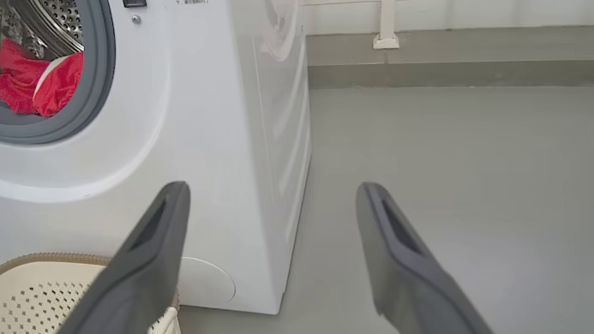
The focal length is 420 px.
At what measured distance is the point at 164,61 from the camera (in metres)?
0.408

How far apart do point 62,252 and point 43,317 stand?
0.366 ft

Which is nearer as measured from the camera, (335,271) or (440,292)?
(440,292)

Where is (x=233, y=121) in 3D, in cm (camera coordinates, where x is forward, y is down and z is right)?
(41.8, -4.6, -6.4)

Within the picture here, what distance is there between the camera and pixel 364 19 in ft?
4.537

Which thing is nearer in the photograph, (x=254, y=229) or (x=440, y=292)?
(x=440, y=292)

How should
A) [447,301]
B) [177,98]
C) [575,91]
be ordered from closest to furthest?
1. [447,301]
2. [177,98]
3. [575,91]

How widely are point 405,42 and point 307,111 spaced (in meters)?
0.661

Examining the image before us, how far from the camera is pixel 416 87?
1244 millimetres

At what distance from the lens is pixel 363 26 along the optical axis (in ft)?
4.586

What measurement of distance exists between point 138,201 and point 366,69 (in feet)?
2.973

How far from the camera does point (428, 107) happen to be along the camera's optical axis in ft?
3.743

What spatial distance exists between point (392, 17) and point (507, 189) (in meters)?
0.675

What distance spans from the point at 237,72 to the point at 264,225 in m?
0.199

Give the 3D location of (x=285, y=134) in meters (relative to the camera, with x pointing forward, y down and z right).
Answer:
(0.617, -0.048, -0.018)

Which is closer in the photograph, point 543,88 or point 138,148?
point 138,148

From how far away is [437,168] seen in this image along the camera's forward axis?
920 mm

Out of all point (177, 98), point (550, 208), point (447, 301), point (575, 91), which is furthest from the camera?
point (575, 91)

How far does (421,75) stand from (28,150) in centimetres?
103.4

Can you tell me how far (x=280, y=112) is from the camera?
57.2 centimetres

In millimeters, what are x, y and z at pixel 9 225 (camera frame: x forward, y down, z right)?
(575, 86, -419)

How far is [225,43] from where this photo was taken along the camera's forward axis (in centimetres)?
37.3

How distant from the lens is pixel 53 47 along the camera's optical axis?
791mm
